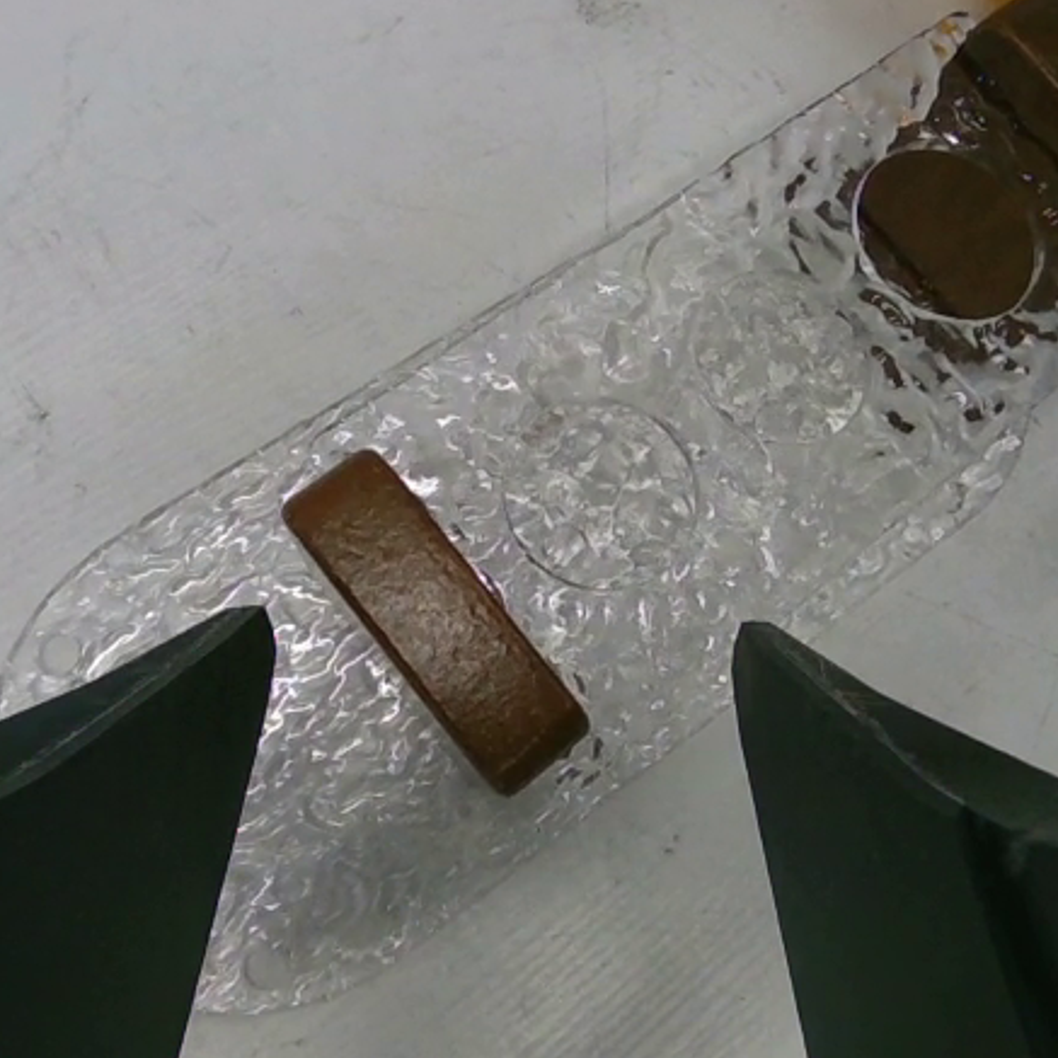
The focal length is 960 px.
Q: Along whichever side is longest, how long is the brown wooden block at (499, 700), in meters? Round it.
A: 0.06
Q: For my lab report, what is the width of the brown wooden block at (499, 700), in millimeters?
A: 19
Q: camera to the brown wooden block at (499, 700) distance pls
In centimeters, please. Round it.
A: 15
